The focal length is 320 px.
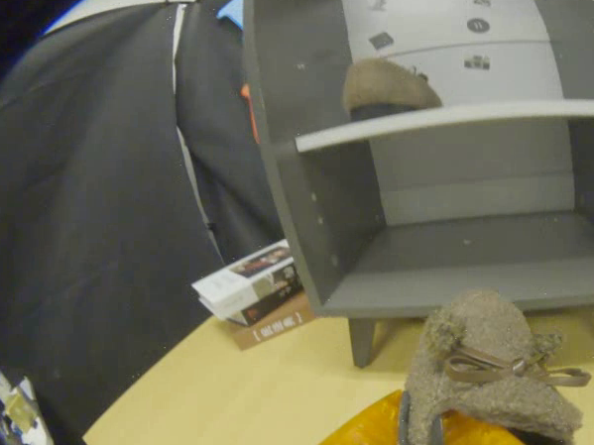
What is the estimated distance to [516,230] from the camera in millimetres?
357

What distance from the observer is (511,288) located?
9.13 inches

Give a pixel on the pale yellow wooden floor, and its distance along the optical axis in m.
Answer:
[214,411], 0.362 m

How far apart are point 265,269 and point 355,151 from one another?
0.861ft

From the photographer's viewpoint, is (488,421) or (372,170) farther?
(372,170)

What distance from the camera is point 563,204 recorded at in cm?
37.7

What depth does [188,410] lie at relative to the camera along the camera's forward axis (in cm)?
37.8

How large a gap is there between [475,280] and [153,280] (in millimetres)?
913

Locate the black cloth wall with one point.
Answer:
[87, 224]

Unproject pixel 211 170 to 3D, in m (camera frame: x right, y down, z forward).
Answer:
(-0.264, -0.179, 0.950)

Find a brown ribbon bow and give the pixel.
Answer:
[493, 362]

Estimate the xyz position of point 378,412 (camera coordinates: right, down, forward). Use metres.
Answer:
(0.026, 0.084, 0.103)

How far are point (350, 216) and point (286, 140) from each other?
0.154 metres

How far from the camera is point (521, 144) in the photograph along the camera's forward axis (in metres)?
0.395

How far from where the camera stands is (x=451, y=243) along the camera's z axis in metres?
0.379

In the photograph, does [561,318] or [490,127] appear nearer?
[561,318]

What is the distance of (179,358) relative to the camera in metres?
0.554

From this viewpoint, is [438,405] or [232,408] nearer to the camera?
[438,405]

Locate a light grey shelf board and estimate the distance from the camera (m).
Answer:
(462,116), 0.248 m

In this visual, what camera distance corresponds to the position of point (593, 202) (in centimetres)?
28.5

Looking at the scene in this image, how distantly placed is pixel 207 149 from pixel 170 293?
0.498 metres
